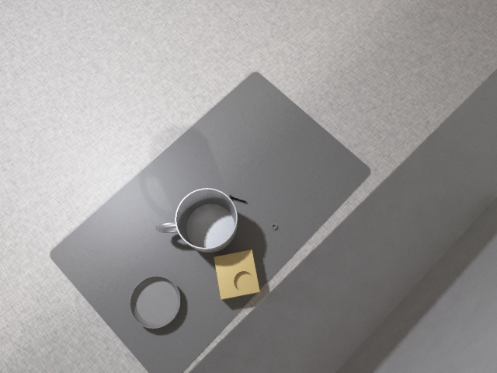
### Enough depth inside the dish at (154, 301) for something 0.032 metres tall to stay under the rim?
no

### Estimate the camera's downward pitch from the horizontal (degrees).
73

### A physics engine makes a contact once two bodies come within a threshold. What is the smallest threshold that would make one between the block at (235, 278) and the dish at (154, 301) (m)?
0.066

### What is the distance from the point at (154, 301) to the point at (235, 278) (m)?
0.145

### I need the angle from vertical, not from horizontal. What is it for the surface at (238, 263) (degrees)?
90

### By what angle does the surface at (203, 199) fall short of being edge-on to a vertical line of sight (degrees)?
4

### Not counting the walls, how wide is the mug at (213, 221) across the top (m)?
0.096

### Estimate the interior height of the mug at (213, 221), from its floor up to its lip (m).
0.079

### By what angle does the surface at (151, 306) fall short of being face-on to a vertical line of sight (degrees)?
0

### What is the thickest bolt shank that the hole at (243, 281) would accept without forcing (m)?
0.033

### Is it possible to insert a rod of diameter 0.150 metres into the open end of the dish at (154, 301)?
no

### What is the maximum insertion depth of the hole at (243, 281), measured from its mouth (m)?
0.009

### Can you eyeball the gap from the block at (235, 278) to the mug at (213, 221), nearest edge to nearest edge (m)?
0.008

